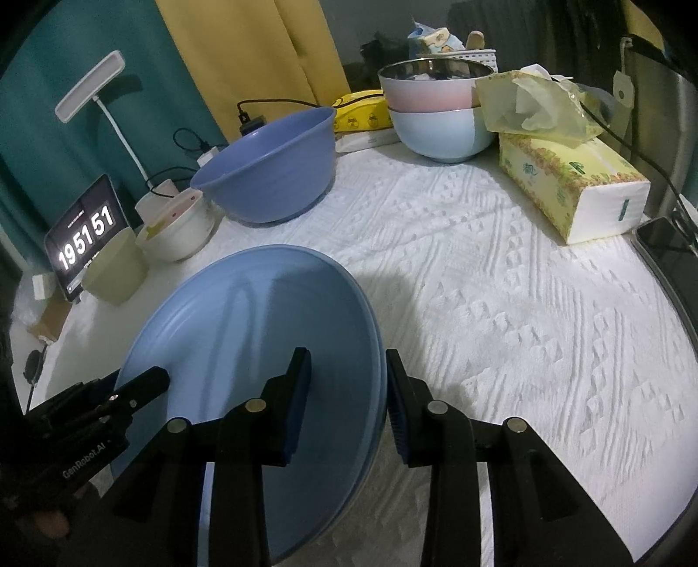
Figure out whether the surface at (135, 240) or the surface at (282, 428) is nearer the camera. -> surface at (282, 428)
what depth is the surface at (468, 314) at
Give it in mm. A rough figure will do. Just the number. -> 139
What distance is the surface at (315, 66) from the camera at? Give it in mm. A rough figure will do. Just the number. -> 310
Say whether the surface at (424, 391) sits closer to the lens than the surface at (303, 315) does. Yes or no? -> yes
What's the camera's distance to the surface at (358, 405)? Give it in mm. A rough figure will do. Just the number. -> 101
